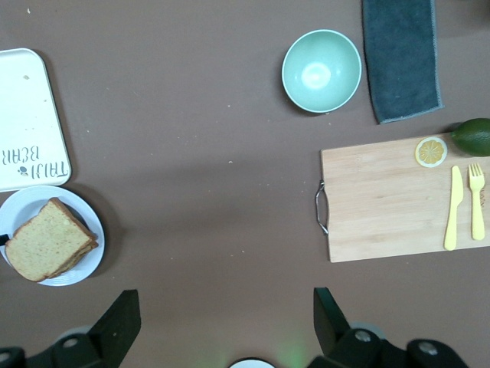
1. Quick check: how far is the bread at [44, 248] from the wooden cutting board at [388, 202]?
68.5 cm
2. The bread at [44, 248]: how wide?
14.9 cm
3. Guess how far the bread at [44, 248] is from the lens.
57.8 cm
